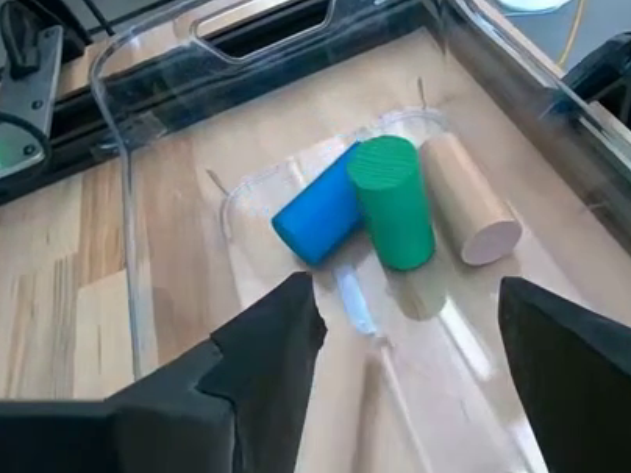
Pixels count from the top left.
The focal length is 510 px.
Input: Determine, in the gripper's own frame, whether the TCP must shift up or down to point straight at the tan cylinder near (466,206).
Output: In gripper coordinates, pointing straight at the tan cylinder near (466,206) requires the gripper to move down.
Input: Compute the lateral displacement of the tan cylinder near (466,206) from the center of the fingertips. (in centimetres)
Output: Around 3.3 cm right.
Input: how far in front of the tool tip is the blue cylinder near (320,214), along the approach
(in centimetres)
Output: About 13.2 cm, forward only.
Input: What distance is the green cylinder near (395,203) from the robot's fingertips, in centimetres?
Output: It's 9.8 cm.
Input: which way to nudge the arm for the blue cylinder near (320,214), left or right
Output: I'd say left.
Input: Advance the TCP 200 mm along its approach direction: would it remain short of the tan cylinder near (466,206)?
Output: no
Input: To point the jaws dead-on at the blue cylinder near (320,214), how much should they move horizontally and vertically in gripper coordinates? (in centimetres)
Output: The gripper should go 3.2 cm left and 3.4 cm down.
